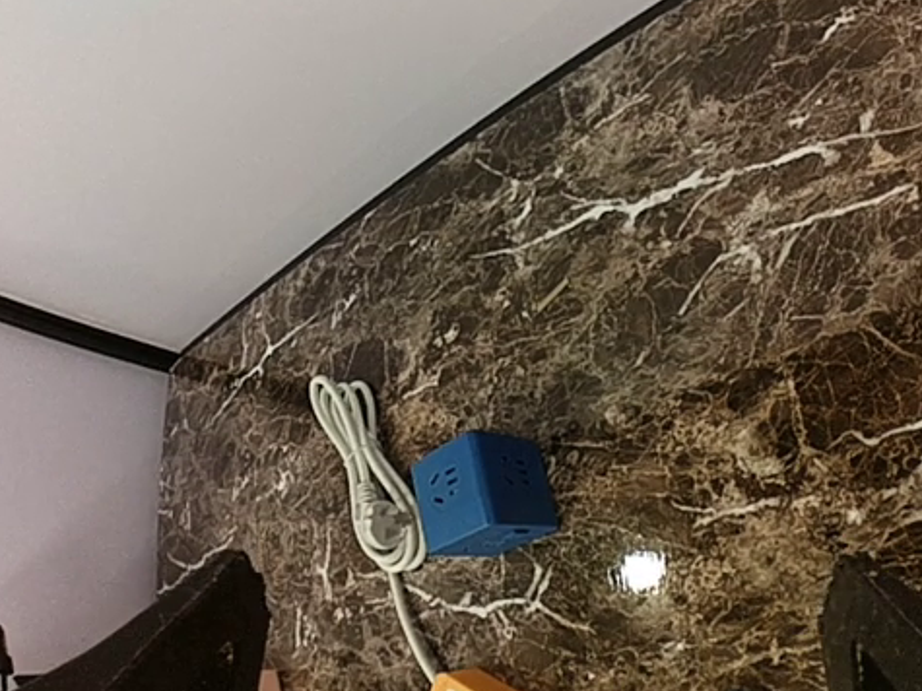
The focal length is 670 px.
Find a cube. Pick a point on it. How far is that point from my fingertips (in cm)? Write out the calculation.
Where the fingertips would meet: pixel (547, 601), depth ≈ 9.4 cm
Cube: pixel (482, 486), depth ≈ 34.9 cm
Forward = object depth − fingertip depth = 34.9 − 9.4 = 25.5 cm
Right of the fingertips ≈ -3.4 cm
Down from the fingertips ≈ 6.9 cm
Total distance = √(forward² + right² + down²) = √(25.5² + (-3.4)² + 6.9²) = 26.6 cm
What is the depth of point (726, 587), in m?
0.299
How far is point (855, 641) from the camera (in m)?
0.081
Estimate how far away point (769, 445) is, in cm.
31.2
